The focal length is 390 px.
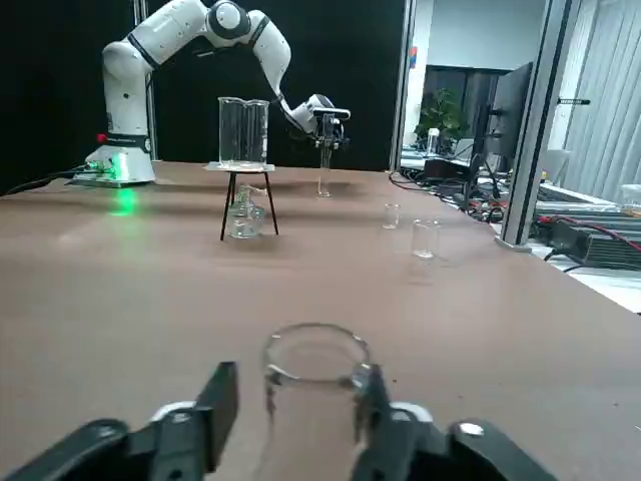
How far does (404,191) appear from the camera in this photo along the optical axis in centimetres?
138.7

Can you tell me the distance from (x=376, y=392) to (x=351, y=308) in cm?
36.2

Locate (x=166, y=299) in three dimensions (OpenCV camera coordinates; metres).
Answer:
(-0.189, 0.069, 0.472)

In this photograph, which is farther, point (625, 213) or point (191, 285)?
point (625, 213)

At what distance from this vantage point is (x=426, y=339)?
0.417m

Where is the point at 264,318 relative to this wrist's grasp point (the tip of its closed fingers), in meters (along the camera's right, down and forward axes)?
(-0.056, 0.032, 0.286)

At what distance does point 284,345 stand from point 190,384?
0.209m

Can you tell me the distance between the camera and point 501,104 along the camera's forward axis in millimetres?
1534

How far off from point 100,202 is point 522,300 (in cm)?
93.7

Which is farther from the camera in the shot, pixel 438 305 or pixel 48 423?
pixel 438 305

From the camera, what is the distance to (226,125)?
26.82 inches

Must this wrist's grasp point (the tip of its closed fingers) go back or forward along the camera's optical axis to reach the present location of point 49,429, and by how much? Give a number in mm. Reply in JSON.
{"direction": "forward", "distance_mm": 113}

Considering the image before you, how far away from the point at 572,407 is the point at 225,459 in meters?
0.283

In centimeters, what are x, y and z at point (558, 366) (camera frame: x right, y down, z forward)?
(23.4, 12.3, 38.1)

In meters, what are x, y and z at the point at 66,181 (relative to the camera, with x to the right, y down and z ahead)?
(-0.767, -0.181, 1.155)

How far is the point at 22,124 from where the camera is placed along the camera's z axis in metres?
1.008

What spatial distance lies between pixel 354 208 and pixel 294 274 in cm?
50.8

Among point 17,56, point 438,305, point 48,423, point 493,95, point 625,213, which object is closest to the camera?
point 48,423

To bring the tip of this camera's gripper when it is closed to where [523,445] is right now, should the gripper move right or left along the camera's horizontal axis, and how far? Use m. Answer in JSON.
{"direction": "right", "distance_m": 0.156}

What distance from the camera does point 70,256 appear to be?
58.8cm

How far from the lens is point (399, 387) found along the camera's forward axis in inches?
13.29

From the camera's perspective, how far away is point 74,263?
56.2 cm

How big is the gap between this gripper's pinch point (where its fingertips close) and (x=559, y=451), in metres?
0.238

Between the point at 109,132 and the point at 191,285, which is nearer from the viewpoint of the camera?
the point at 191,285

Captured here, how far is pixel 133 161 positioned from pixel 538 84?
42.07 inches

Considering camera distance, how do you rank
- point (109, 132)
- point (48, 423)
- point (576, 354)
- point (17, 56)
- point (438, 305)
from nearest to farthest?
point (48, 423) < point (576, 354) < point (438, 305) < point (17, 56) < point (109, 132)

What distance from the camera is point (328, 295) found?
51.2 centimetres
